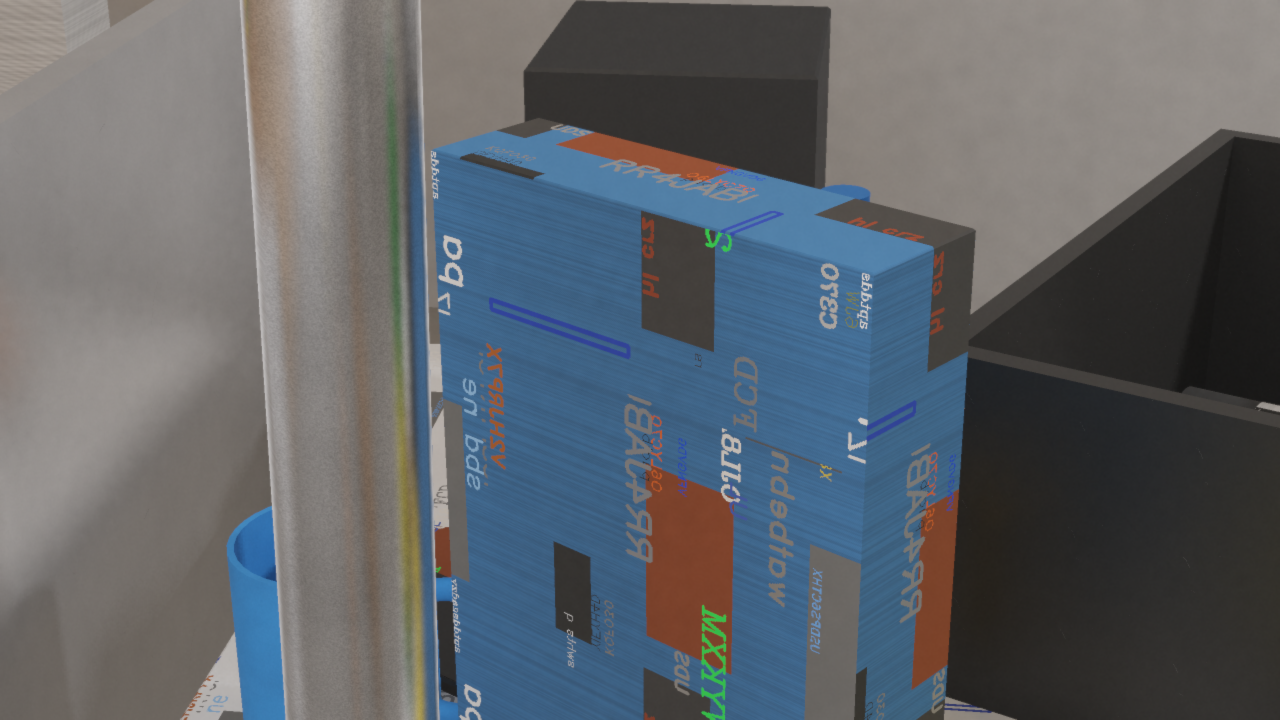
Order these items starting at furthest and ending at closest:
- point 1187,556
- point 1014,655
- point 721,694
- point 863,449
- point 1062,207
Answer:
point 1062,207, point 1014,655, point 1187,556, point 721,694, point 863,449

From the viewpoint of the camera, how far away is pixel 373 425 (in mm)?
512

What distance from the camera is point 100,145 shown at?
92.9 cm

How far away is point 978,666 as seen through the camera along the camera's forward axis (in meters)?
0.886

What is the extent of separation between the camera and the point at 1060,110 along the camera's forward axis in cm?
317.5

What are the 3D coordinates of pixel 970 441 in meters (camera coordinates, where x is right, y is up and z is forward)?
(0.144, -0.035, 0.849)

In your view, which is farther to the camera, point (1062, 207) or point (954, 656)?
point (1062, 207)

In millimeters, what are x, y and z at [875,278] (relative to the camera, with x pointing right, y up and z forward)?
(71, 25, 592)

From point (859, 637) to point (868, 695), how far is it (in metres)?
0.026

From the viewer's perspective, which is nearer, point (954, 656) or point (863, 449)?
point (863, 449)

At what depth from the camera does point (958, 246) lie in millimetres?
624

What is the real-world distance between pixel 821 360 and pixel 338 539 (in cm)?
17.3

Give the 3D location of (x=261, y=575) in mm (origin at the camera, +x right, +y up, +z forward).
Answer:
(-166, -94, 856)

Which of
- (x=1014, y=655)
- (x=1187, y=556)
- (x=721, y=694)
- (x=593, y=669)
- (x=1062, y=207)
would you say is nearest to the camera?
(x=721, y=694)

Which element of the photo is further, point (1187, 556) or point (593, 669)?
point (1187, 556)

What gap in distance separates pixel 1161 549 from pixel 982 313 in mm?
136

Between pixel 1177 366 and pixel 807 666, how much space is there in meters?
0.552

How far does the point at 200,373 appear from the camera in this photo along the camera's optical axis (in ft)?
3.546

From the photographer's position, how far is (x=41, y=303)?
0.872m

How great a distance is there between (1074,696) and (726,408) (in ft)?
0.980

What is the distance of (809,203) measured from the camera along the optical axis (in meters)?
0.653

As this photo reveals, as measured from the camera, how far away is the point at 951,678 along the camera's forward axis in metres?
0.896

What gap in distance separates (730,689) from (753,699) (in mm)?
10
